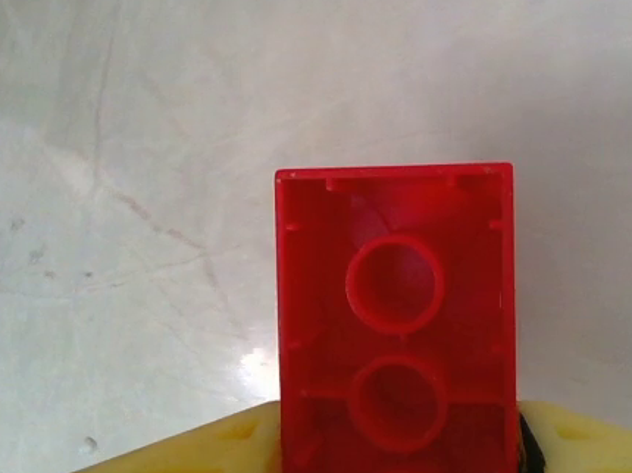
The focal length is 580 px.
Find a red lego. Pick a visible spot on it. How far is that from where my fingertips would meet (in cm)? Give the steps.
Where the fingertips would meet: pixel (406, 432), depth: about 9.3 cm
Red lego: pixel (396, 271), depth: about 8.1 cm
Forward = object depth - fingertip depth = 8.1 - 9.3 = -1.2 cm
Right of the fingertips: about -0.2 cm
Down from the fingertips: about -2.7 cm
Total distance = sqrt(forward^2 + right^2 + down^2) = sqrt((-1.2)^2 + (-0.2)^2 + (-2.7)^2) = 3.0 cm
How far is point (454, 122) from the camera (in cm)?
12.3
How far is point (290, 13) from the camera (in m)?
0.13
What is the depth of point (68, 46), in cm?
14.6
